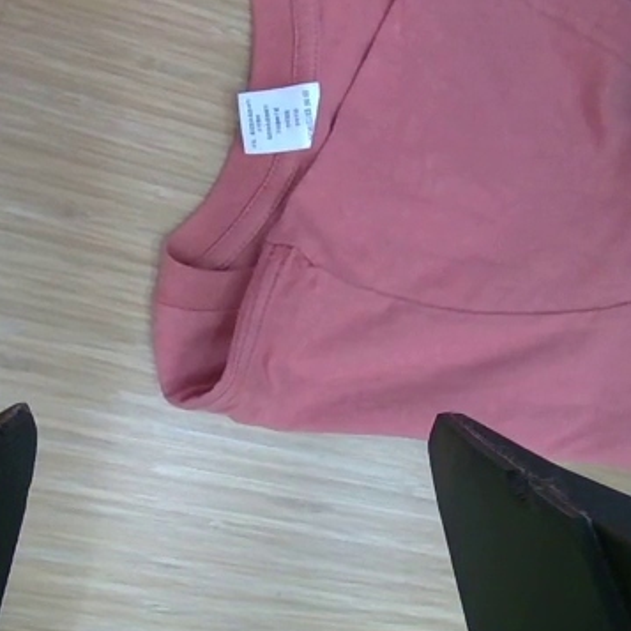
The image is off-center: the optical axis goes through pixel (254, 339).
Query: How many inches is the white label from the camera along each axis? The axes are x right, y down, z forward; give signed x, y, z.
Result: (0.4, -3.7, 11.5)
